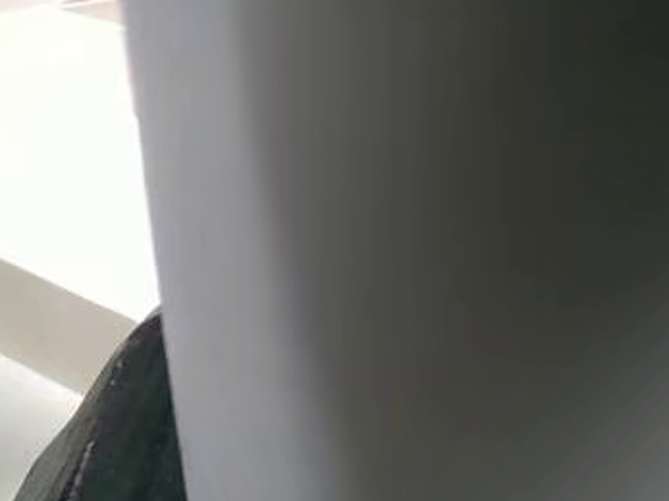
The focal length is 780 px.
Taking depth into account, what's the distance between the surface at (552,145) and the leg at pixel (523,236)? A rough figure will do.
7 millimetres.
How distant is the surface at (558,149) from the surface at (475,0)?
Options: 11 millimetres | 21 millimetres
11 millimetres
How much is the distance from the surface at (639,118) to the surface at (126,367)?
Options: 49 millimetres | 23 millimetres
49 millimetres
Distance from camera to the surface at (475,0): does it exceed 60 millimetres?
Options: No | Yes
No
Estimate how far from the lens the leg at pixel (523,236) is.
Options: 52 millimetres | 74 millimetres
52 millimetres
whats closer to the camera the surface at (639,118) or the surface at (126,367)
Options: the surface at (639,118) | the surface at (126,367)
the surface at (639,118)
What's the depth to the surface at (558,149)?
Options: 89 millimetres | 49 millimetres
49 millimetres
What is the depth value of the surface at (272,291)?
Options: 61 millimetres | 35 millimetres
61 millimetres
